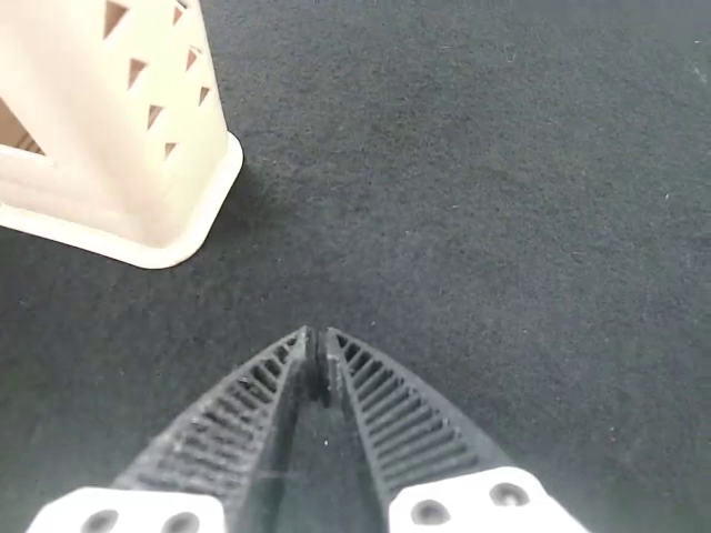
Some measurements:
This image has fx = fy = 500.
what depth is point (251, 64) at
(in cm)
That's 23.1 cm.
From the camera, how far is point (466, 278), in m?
Roughly 0.187 m.
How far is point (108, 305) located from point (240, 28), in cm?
Best guess: 14.6 cm.
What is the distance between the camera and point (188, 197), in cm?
Estimated at 17.7 cm.
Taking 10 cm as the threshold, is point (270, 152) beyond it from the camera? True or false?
true
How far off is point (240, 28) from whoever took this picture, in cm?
The camera is 24.2 cm from point (240, 28).
